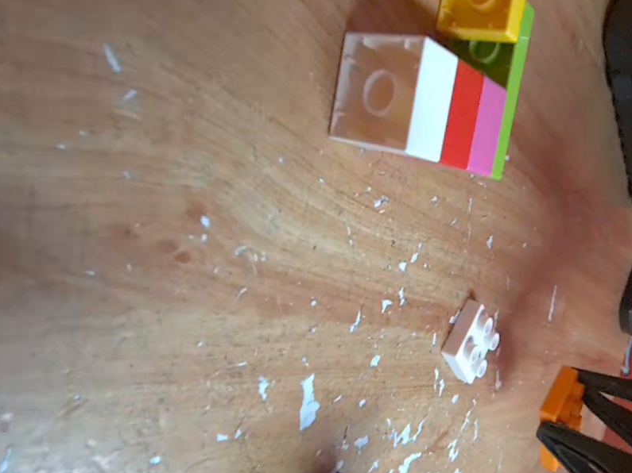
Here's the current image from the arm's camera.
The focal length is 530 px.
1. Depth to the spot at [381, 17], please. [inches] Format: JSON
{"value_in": 7.3}
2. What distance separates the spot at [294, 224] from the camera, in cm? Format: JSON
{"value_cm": 17.7}
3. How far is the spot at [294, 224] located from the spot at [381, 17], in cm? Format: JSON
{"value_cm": 7.3}
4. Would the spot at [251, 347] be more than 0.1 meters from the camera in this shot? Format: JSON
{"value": true}
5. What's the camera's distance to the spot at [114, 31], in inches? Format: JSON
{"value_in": 5.1}
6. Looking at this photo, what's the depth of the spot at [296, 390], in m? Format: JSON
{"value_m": 0.192}
